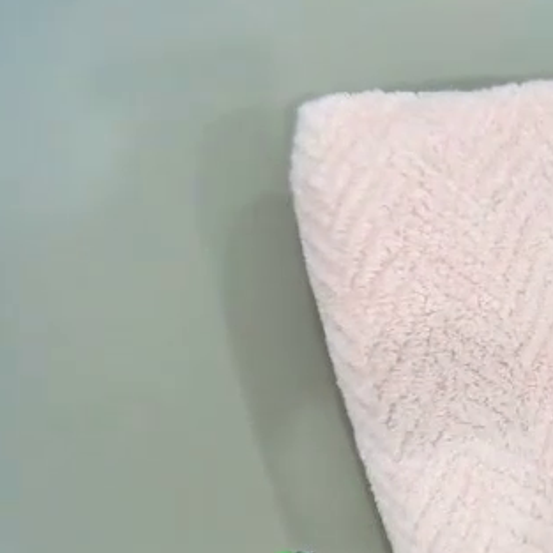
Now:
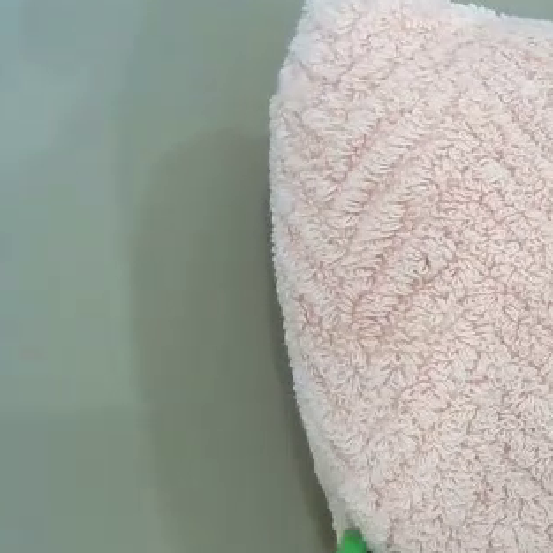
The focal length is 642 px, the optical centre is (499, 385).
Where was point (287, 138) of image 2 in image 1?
[301, 194]
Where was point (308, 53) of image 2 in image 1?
[305, 144]
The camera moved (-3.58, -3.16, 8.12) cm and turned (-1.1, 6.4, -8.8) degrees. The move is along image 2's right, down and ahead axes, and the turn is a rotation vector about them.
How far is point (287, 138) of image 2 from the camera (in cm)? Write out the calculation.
Match in image 1: (301, 194)
Lens distortion: too large to triangulate
Depth ≈ 11.1 cm
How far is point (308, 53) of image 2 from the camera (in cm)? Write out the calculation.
Match in image 1: (305, 144)
Lens distortion: too large to triangulate
Depth ≈ 10.9 cm
